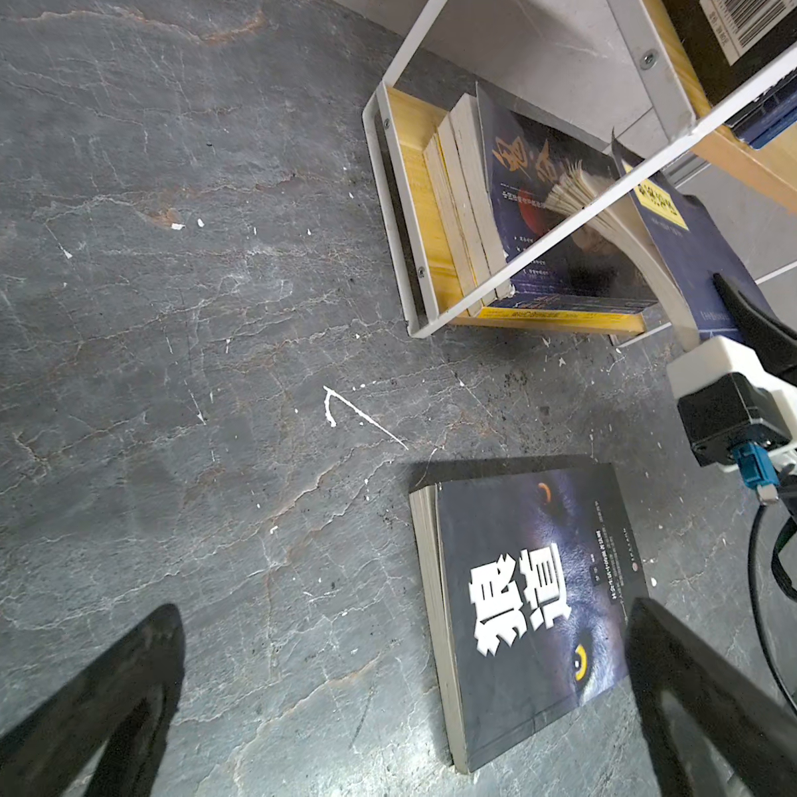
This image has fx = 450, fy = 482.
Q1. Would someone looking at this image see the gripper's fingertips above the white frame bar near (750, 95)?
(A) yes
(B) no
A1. (B) no

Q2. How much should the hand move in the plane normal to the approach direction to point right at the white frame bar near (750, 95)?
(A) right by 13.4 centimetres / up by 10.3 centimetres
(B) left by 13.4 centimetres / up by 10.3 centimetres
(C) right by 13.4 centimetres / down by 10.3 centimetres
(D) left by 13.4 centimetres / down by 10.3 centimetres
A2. (A) right by 13.4 centimetres / up by 10.3 centimetres

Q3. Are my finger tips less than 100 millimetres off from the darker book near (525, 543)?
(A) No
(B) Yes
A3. (A) No

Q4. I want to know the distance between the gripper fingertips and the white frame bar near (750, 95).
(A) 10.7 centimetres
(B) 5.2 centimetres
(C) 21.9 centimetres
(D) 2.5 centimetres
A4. (C) 21.9 centimetres

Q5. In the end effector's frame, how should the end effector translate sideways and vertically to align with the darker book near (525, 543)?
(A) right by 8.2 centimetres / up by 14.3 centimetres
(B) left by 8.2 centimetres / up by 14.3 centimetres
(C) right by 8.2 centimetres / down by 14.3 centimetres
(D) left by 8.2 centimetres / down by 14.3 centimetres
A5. (C) right by 8.2 centimetres / down by 14.3 centimetres

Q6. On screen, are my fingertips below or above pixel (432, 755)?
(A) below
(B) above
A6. (B) above

